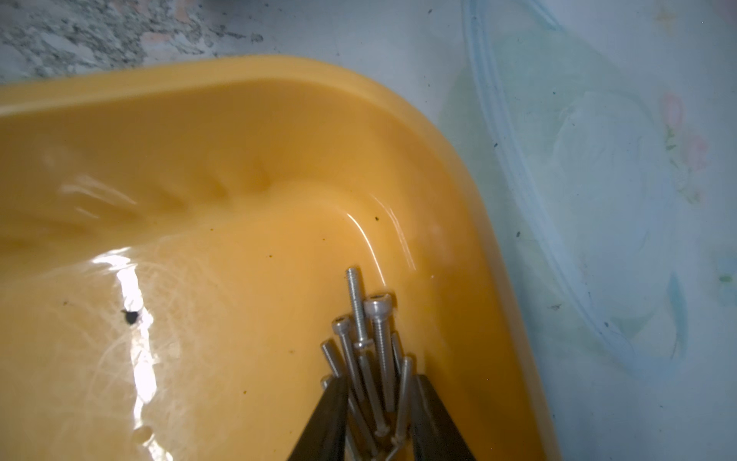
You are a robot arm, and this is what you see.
fingertips → the shallow yellow-orange plastic storage box at (200, 188): 94mm
sideways alignment to the thin silver-grey metal screw at (341, 324): left 14mm
up-down alignment to the thin silver-grey metal screw at (341, 324), tool frame: up 5mm
the thin silver-grey metal screw at (341, 324) distance along gripper axis: 24mm
